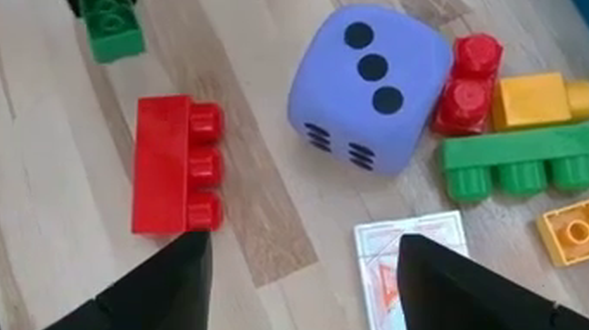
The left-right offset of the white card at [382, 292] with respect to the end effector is 6.9 centimetres to the right.
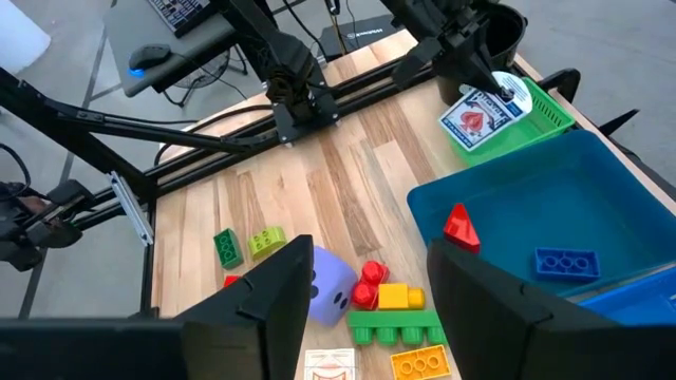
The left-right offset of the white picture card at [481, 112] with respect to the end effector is 18.5 centimetres to the right.
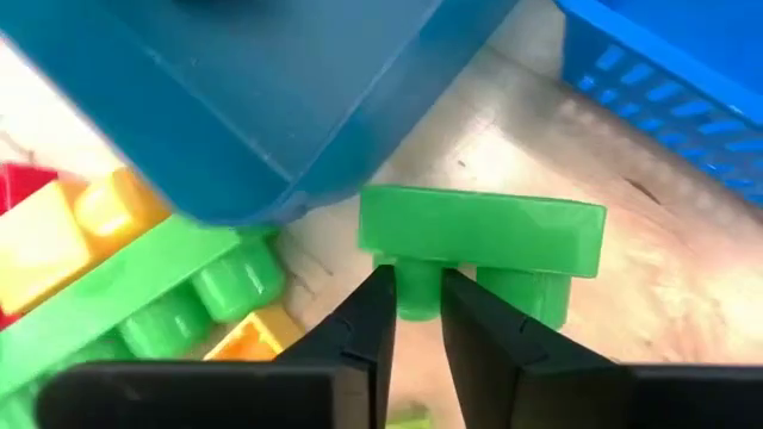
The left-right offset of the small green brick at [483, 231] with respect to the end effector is 1.5 centimetres to the right.
